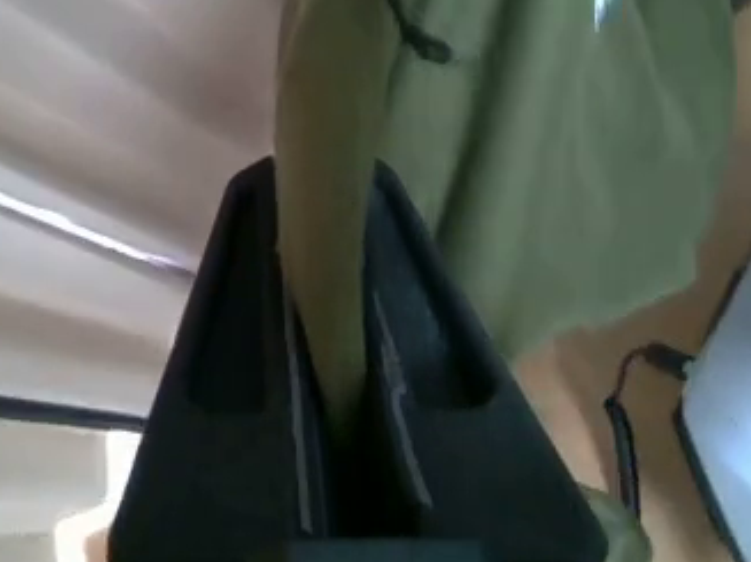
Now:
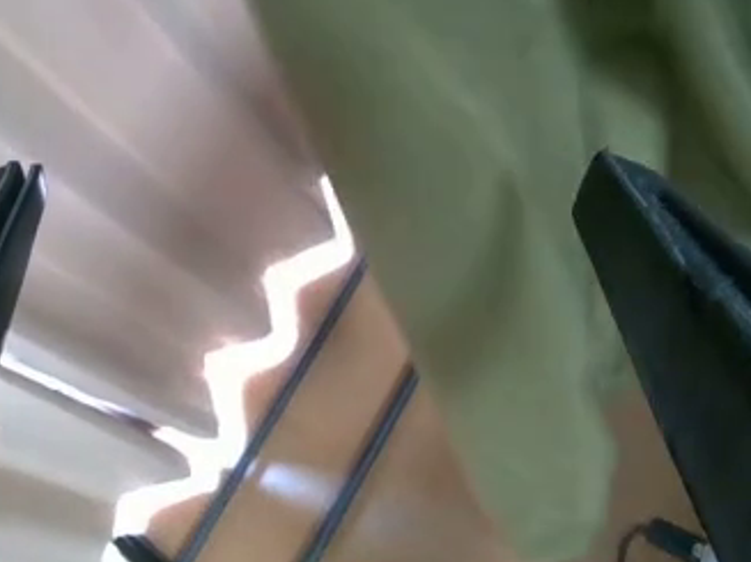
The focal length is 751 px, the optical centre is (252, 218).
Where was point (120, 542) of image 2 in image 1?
hidden
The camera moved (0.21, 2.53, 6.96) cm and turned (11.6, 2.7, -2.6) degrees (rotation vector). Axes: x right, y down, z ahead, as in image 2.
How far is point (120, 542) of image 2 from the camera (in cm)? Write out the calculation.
In image 1: hidden, so can't triangulate
Estimated depth: about 111.1 cm
